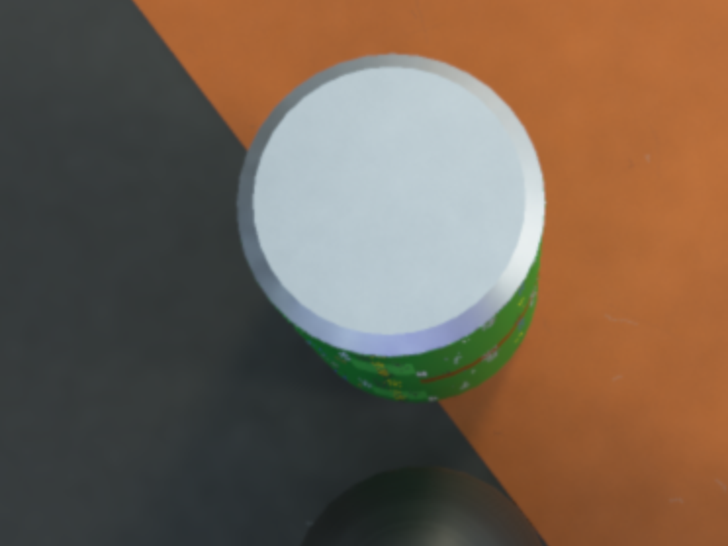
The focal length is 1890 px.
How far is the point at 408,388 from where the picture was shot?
472 millimetres

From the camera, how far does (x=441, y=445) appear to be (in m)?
0.516

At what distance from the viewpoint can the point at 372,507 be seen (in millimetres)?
459

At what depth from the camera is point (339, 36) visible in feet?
1.757

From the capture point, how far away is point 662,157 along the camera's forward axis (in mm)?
523

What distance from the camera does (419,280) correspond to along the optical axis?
0.399m
